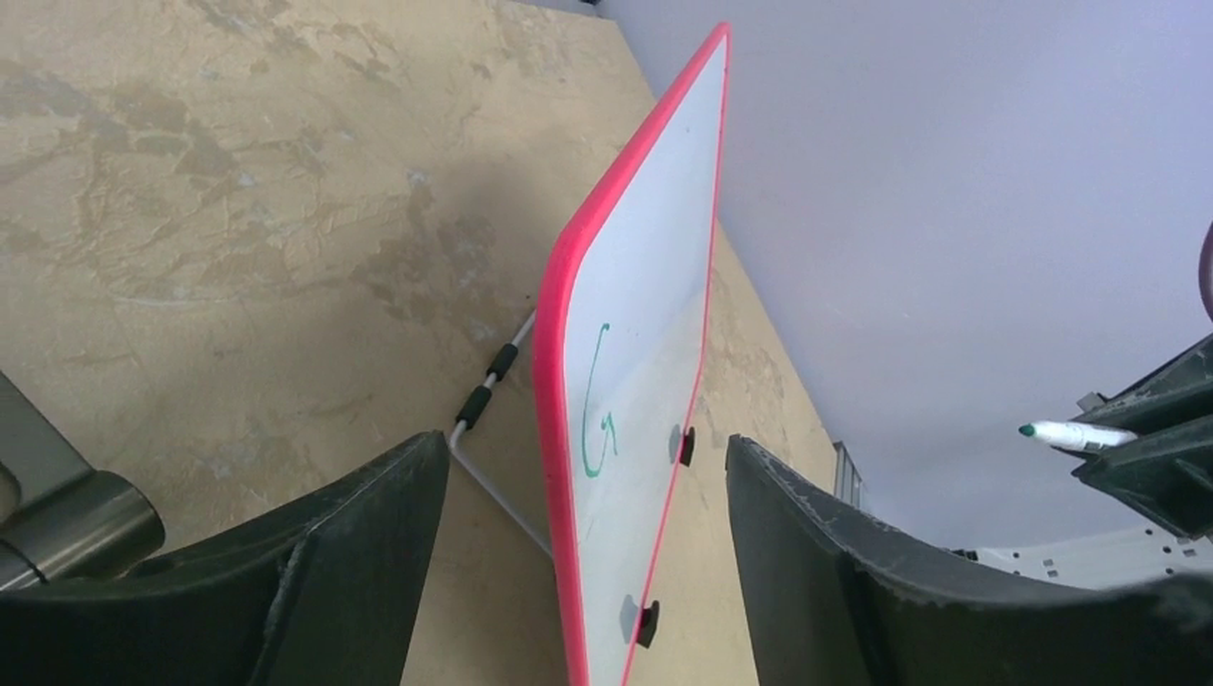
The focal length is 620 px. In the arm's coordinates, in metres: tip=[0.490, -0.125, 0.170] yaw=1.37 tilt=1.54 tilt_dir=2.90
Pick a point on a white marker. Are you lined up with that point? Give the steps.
White marker: at (1067, 435)
Spot straight below the gripper: (565, 456)
Error right in the image: about 0.169 m
Error up in the image: about 0.045 m
Image right, in the arm's axes = (cos(yaw), sin(yaw)) = (cos(1.37), sin(1.37)) = (0.199, 0.980)
Image up, in the arm's axes = (-sin(yaw), cos(yaw)) = (-0.980, 0.199)
Move = error right * image right + error up * image up = 0.169 * (0.199, 0.980) + 0.045 * (-0.980, 0.199) = (-0.010, 0.175) m
Goal = tip + move = (0.490, -0.125) + (-0.010, 0.175) = (0.480, 0.050) m
Length of the move = sqrt((-0.010)^2 + 0.175^2) = 0.175 m
Lined up (within 0.02 m)? 0.175 >= 0.02, so no
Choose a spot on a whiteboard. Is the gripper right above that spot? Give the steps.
Whiteboard: at (591, 413)
Spot straight below the gripper: (565, 456)
Error right in the image: about 0.012 m
Error up in the image: about 0.019 m
Image right, in the arm's axes = (cos(yaw), sin(yaw)) = (cos(1.37), sin(1.37)) = (0.199, 0.980)
Image up, in the arm's axes = (-sin(yaw), cos(yaw)) = (-0.980, 0.199)
Move = error right * image right + error up * image up = 0.012 * (0.199, 0.980) + 0.019 * (-0.980, 0.199) = (-0.016, 0.016) m
Goal = tip + move = (0.490, -0.125) + (-0.016, 0.016) = (0.474, -0.109) m
Length of the move = sqrt((-0.016)^2 + 0.016^2) = 0.023 m
Lined up (within 0.02 m)? 0.023 >= 0.02, so no
